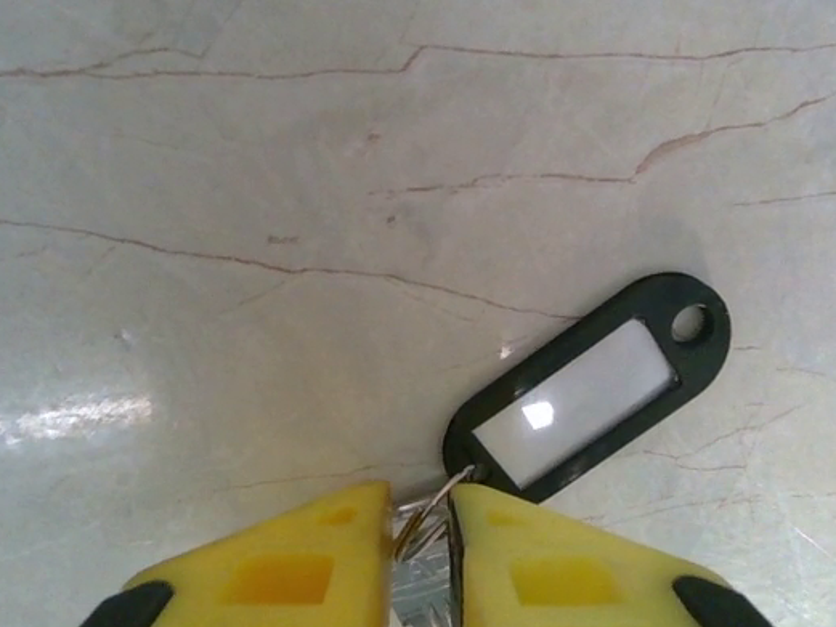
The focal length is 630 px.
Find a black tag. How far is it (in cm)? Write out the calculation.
Location: (588, 396)
Edges: (478, 467), (720, 301)
Size in pixels = sqrt((720 - 478)^2 + (467 - 301)^2) = 293 px
Actual size ≈ 4.4 cm
Depth = focal length * actual size / size in pixels = 630 * 4.4 / 293 = 9.5 cm
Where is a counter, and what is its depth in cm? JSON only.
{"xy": [389, 132], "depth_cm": 7.9}
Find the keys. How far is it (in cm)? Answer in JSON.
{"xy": [419, 586], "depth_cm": 10.5}
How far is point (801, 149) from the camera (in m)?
0.090
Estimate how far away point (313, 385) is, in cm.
8.9
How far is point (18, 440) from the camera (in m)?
0.085
